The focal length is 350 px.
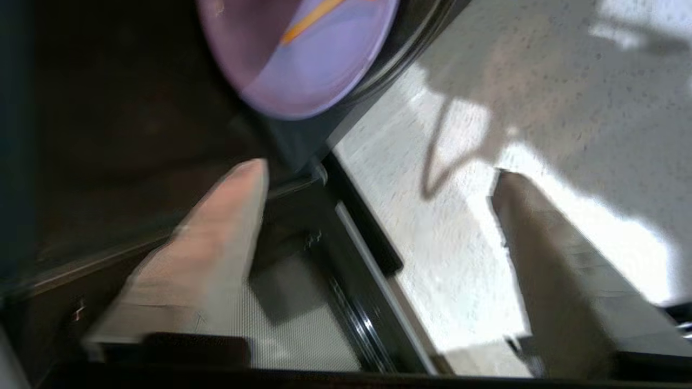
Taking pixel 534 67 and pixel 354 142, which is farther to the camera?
pixel 354 142

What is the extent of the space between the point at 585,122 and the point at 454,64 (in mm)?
99

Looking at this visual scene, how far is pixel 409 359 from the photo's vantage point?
38.4 centimetres

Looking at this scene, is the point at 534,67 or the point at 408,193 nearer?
the point at 534,67

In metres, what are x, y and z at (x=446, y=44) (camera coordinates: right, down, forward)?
(0.074, -0.116, 0.265)

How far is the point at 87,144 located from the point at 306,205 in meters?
0.196

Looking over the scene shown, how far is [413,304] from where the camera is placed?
0.367 m

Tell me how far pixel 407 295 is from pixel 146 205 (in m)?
0.263

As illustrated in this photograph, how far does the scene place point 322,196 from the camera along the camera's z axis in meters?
0.381

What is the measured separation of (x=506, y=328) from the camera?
0.312 metres

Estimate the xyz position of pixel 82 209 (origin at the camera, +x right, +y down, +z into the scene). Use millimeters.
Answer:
(-204, 11, 263)

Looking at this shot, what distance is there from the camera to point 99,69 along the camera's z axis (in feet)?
0.988

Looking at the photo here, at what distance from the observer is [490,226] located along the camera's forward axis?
0.957 feet

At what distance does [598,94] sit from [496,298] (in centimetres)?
18.2

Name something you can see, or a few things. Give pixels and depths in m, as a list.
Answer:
- plate (313,71): 0.267 m

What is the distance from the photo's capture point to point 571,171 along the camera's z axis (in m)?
0.242

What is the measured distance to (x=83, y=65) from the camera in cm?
29.5
